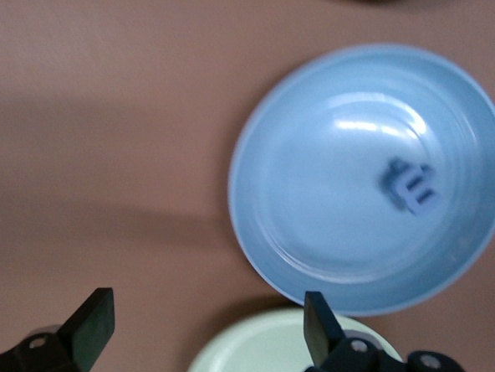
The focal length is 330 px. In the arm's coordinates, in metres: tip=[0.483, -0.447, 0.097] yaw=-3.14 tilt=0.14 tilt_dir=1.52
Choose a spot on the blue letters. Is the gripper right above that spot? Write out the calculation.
Blue letters: at (411, 187)
Going straight down, the gripper lands at: (218, 232)
Offset right in the picture ≈ 0.148 m
Offset up in the picture ≈ 0.038 m
Picture right, in the arm's axes = (cos(yaw), sin(yaw)) = (cos(-3.14), sin(-3.14)) = (-1.000, -0.002)
Picture up, in the arm's axes = (-sin(yaw), cos(yaw)) = (0.002, -1.000)
Move = offset right · picture right + offset up · picture up = 0.148 · (-1.000, -0.002) + 0.038 · (0.002, -1.000) = (-0.148, -0.038) m
Goal = tip + move = (0.483, -0.447) + (-0.148, -0.038) = (0.335, -0.485) m
Distance to move = √((-0.148)² + (-0.038)²) = 0.153 m
Lined up (within 0.02 m)? 0.153 ≥ 0.02, so no
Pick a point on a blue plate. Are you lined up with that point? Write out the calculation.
Blue plate: at (311, 197)
Going straight down, the gripper lands at: (218, 232)
Offset right in the picture ≈ 0.073 m
Offset up in the picture ≈ 0.030 m
Picture right, in the arm's axes = (cos(yaw), sin(yaw)) = (cos(-3.14), sin(-3.14)) = (-1.000, -0.002)
Picture up, in the arm's axes = (-sin(yaw), cos(yaw)) = (0.002, -1.000)
Move = offset right · picture right + offset up · picture up = 0.073 · (-1.000, -0.002) + 0.030 · (0.002, -1.000) = (-0.073, -0.030) m
Goal = tip + move = (0.483, -0.447) + (-0.073, -0.030) = (0.410, -0.477) m
Distance to move = √((-0.073)² + (-0.030)²) = 0.079 m
Lined up (within 0.02 m)? 0.079 ≥ 0.02, so no
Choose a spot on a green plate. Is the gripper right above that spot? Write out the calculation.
Green plate: at (277, 353)
Going straight down, the gripper lands at: (218, 232)
Offset right in the picture ≈ 0.050 m
Offset up in the picture ≈ -0.114 m
Picture right, in the arm's axes = (cos(yaw), sin(yaw)) = (cos(-3.14), sin(-3.14)) = (-1.000, -0.002)
Picture up, in the arm's axes = (-sin(yaw), cos(yaw)) = (0.002, -1.000)
Move = offset right · picture right + offset up · picture up = 0.050 · (-1.000, -0.002) + (-0.114) · (0.002, -1.000) = (-0.050, 0.114) m
Goal = tip + move = (0.483, -0.447) + (-0.050, 0.114) = (0.433, -0.333) m
Distance to move = √((-0.050)² + 0.114²) = 0.124 m
Lined up (within 0.02 m)? 0.124 ≥ 0.02, so no
